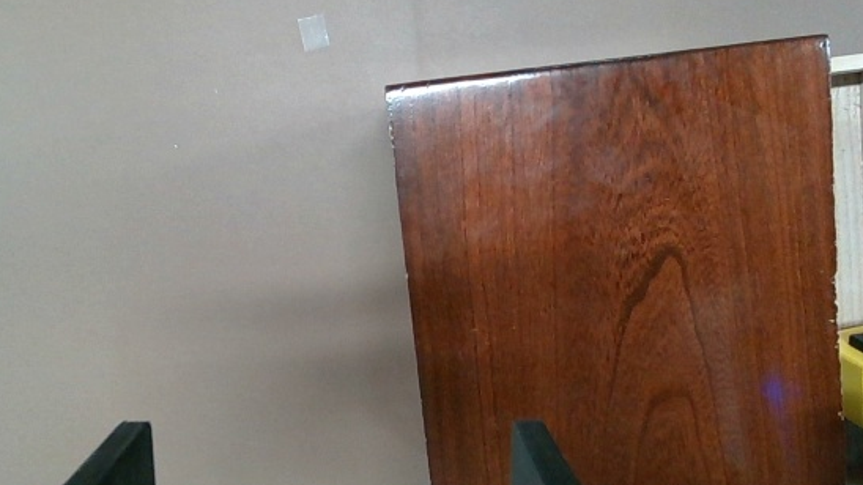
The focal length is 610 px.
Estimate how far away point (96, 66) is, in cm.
56.5
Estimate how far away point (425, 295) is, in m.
0.37
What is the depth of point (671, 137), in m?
0.35
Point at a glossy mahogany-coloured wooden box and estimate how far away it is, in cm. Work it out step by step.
Pixel: (616, 222)
Edge pixels: (414, 325), (833, 308)
Span in the image = √((833 − 414)² + (325 − 308)²) = 419 px
Physical span ≈ 25.0 cm
Depth = focal length × physical span / span in the image = 610 × 25.0 / 419 = 36.4 cm
